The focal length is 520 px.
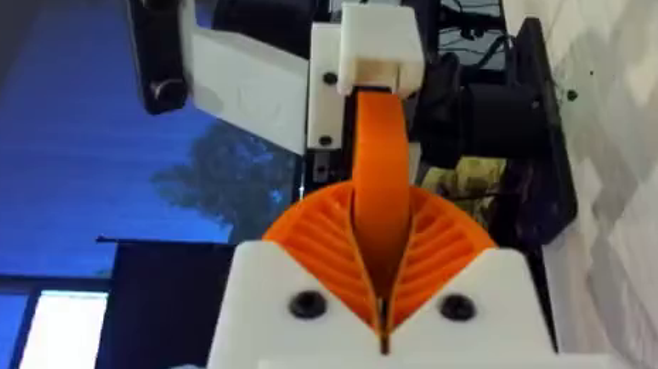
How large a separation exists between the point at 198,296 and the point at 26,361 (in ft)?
2.799

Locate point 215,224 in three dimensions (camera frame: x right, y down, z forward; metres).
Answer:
(-0.518, 0.181, 2.447)

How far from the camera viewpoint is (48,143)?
255.0 centimetres

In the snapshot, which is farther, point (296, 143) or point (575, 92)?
point (575, 92)

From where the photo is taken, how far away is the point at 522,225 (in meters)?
0.436

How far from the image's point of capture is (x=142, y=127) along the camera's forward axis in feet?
8.571

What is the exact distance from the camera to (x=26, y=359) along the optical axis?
216.0cm

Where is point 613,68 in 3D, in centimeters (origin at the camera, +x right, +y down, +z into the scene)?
(18.7, -7.6, 32.5)

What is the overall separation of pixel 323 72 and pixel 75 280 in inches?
92.47

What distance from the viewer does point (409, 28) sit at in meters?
0.228

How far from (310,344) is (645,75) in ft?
0.896

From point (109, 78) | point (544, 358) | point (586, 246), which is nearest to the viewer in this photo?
point (544, 358)

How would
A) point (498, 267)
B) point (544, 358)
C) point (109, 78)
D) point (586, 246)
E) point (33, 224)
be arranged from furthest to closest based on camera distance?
point (109, 78)
point (33, 224)
point (586, 246)
point (498, 267)
point (544, 358)

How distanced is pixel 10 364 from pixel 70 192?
28.84 inches

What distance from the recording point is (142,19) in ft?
1.020

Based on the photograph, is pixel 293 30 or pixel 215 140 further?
pixel 215 140

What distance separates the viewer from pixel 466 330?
122 mm

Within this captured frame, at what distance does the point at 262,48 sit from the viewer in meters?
0.316

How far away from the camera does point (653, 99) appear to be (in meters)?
0.282

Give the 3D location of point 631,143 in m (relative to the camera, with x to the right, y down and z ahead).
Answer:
(0.185, -0.025, 0.302)

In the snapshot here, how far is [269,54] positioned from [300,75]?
0.028 meters

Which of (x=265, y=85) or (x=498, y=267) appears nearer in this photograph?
(x=498, y=267)

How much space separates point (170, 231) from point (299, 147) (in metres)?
2.221
